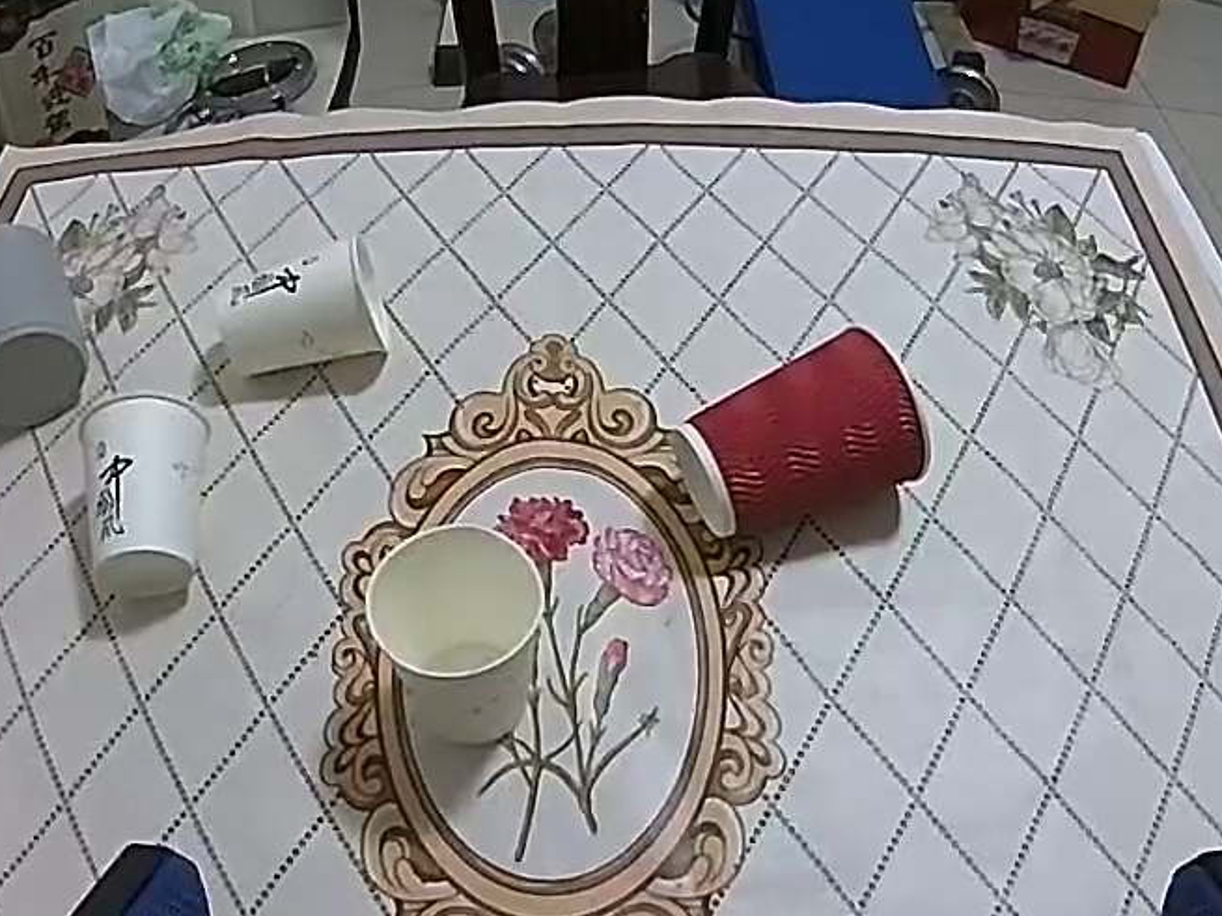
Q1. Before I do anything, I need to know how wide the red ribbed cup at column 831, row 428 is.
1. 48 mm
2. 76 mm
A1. 2

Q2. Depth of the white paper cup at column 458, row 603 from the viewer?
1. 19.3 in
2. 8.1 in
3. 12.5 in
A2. 1

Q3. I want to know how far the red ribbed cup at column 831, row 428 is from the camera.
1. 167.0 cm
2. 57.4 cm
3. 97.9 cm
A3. 2

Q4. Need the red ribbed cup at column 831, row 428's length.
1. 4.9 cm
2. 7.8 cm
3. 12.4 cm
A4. 3

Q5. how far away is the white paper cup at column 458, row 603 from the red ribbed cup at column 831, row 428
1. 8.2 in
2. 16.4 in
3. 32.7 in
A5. 1

